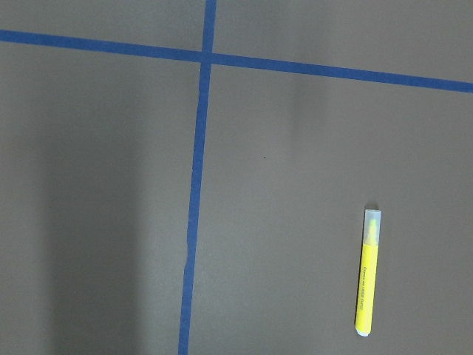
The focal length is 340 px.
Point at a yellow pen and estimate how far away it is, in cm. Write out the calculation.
Position in the image: (368, 274)
Opposite edges: (362, 335), (373, 209)
Apparent span = sqrt((373 - 362)**2 + (335 - 209)**2) = 126 px
Real span ~ 13.7 cm
Depth = focal length * real span / apparent span = 340 * 13.7 / 126 = 37.0 cm
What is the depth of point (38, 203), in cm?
32.6
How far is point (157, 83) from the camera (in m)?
0.326
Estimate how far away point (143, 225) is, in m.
0.338
